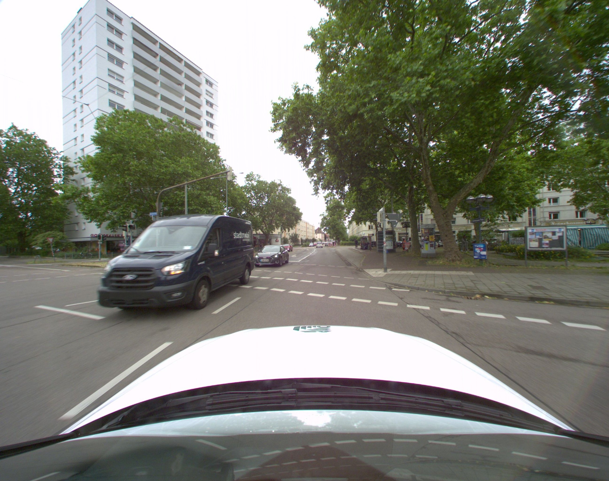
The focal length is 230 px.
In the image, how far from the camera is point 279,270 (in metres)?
13.1

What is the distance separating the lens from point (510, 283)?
306 inches

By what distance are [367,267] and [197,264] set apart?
37.2ft

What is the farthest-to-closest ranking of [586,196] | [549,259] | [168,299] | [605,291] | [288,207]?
[288,207] > [586,196] > [549,259] > [605,291] > [168,299]

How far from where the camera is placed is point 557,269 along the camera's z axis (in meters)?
10.5

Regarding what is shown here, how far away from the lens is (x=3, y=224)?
117 ft

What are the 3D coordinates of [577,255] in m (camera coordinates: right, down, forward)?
(15.21, 0.93, 12.92)

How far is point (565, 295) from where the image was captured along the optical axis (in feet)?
20.3

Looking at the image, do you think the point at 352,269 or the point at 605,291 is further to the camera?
the point at 352,269

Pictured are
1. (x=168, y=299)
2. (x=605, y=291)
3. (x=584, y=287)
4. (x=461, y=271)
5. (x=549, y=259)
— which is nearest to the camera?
(x=168, y=299)

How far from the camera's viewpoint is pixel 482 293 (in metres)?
6.67

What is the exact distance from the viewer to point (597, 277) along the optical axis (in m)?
8.12

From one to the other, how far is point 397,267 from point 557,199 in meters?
63.1

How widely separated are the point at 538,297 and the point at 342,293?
5183 mm

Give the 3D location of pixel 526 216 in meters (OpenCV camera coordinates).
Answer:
(47.35, -4.94, 49.47)

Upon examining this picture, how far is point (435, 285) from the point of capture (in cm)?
780

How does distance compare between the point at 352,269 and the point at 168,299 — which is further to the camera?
the point at 352,269

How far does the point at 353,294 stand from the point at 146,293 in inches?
207

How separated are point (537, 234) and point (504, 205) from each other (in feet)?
26.4

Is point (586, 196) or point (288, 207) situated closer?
point (586, 196)

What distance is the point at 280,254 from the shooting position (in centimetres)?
1519

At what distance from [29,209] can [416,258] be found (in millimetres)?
57786

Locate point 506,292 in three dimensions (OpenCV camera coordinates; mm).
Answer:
(5727, 1518, 6608)
